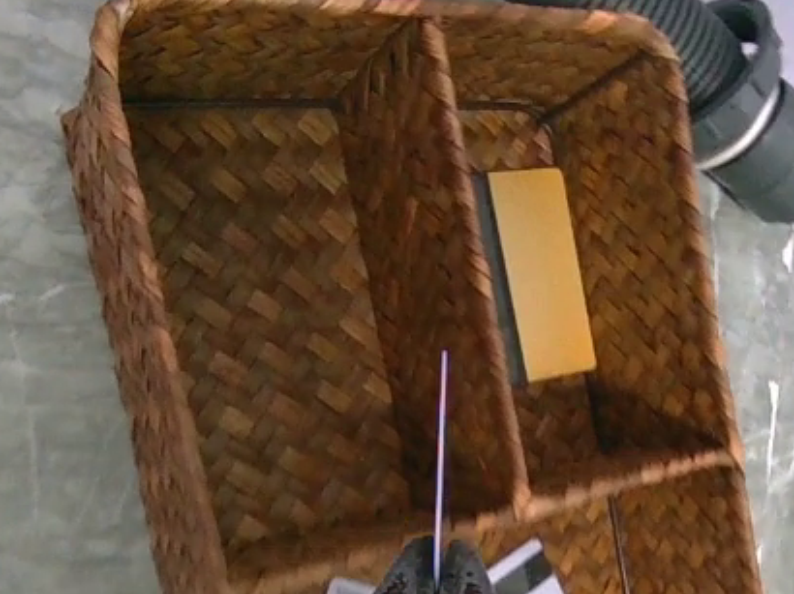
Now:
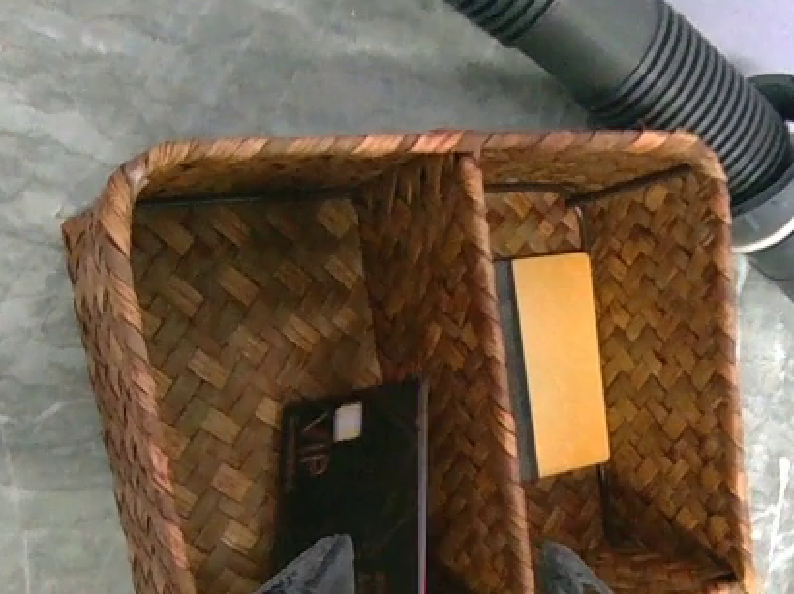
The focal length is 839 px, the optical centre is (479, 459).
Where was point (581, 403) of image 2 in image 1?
[565, 312]
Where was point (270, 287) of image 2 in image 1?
[257, 188]
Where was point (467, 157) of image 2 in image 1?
[429, 21]
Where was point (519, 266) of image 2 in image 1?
[495, 178]
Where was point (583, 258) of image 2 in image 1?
[556, 172]
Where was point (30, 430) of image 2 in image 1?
[33, 309]
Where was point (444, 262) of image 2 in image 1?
[415, 132]
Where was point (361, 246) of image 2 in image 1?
[342, 153]
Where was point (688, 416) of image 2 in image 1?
[664, 301]
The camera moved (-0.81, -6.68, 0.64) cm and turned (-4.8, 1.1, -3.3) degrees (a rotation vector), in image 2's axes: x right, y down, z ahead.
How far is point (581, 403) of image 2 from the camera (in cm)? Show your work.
Match in image 1: (565, 312)
Lens distortion: small
With the camera's turn undone = (565, 312) rotated by (4.8, -1.1, 3.3) degrees = (561, 244)
Disparity in y = 244 − 403 = -159 px
Pixels from centre = 244 − 459 = -215 px
Depth = (focal length × move down − pixels from centre × move ahead) ÷ disparity = (839 × (-6.68) − (-215) × 0.64) ÷ (-159) = (-5604.52 − (-137.6)) ÷ (-159) = -5466.92 ÷ (-159) = 34.4 cm
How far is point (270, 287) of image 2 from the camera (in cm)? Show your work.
Match in image 1: (257, 188)
Lens distortion: small
With the camera's turn undone = (257, 188) rotated by (4.8, -1.1, 3.3) degrees = (251, 93)
Disparity in y = 93 − 287 = -194 px
Pixels from centre = 93 − 459 = -366 px
Depth = (focal length × move down − pixels from centre × move ahead) ÷ disparity = (839 × (-6.68) − (-366) × 0.64) ÷ (-194) = (-5604.52 − (-234.24)) ÷ (-194) = -5370.28 ÷ (-194) = 27.7 cm
